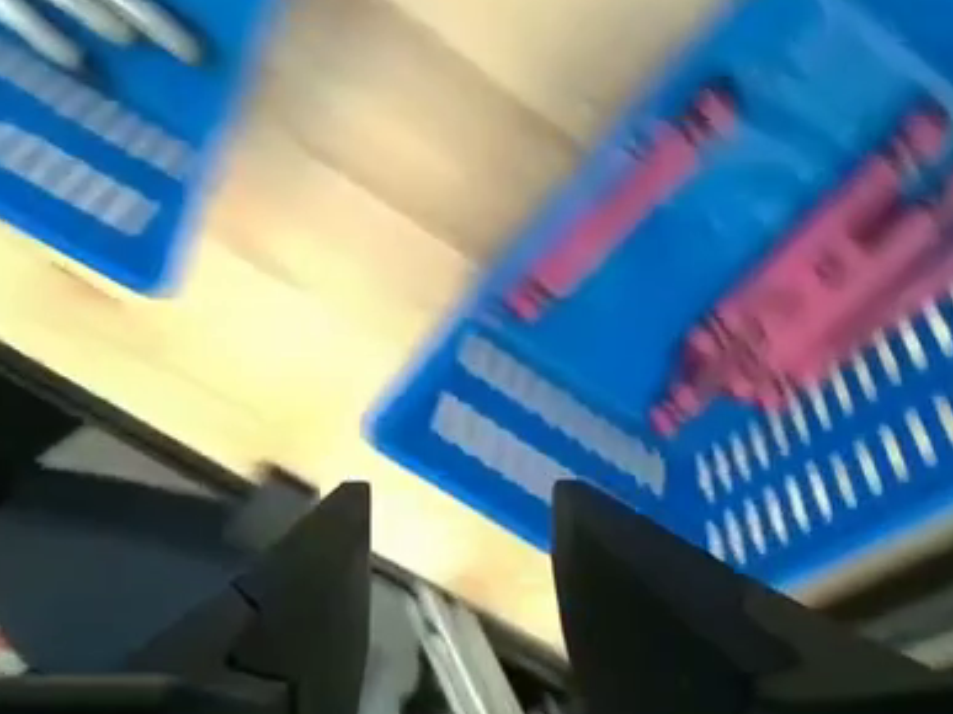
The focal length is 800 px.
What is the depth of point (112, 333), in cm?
29.7
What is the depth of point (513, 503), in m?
0.214
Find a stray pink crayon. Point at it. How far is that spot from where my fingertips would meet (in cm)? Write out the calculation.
Where the fingertips would meet: pixel (470, 509), depth ≈ 10.9 cm
Stray pink crayon: pixel (707, 121), depth ≈ 18.8 cm
Forward = object depth − fingertip depth = 18.8 − 10.9 = 7.9 cm
Right of the fingertips ≈ 6.4 cm
Down from the fingertips ≈ -7.8 cm
Total distance = √(forward² + right² + down²) = √(7.9² + 6.4² + (-7.8)²) = 12.8 cm
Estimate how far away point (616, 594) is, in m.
0.083
